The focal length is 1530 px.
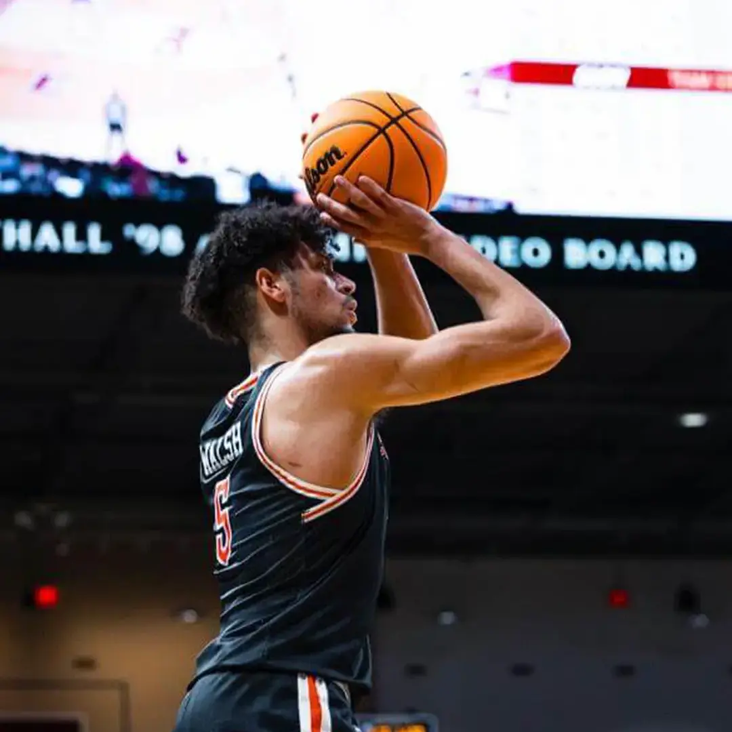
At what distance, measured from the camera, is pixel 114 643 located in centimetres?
1373

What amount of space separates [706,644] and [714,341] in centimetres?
560

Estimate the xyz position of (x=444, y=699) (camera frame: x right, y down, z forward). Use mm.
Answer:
(727, 3095, 14172)

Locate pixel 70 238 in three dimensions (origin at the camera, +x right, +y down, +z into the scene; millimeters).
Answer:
(-1384, -595, 7137)

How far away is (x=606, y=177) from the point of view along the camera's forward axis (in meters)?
7.82

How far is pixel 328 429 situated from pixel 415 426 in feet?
28.4

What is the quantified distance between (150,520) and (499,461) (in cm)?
349

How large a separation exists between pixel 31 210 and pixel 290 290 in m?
4.30

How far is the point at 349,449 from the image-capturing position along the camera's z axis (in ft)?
9.48

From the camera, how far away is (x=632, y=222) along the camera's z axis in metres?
7.68

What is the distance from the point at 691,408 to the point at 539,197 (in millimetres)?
3929

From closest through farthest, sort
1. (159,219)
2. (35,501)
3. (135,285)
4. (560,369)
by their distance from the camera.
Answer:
(159,219), (135,285), (560,369), (35,501)

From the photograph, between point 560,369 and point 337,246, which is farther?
point 560,369

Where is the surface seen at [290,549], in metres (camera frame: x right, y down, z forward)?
(-0.14, 0.35, 2.88)

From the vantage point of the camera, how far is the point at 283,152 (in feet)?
24.9

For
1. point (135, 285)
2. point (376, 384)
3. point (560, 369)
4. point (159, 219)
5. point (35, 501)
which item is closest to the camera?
point (376, 384)

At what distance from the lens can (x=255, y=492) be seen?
2.96 metres

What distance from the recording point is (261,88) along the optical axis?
7.65 meters

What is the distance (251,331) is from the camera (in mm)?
3178

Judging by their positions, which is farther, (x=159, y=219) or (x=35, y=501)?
(x=35, y=501)

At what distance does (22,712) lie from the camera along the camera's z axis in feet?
43.8

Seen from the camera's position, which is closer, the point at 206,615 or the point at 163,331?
the point at 163,331

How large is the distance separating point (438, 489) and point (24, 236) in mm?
6973
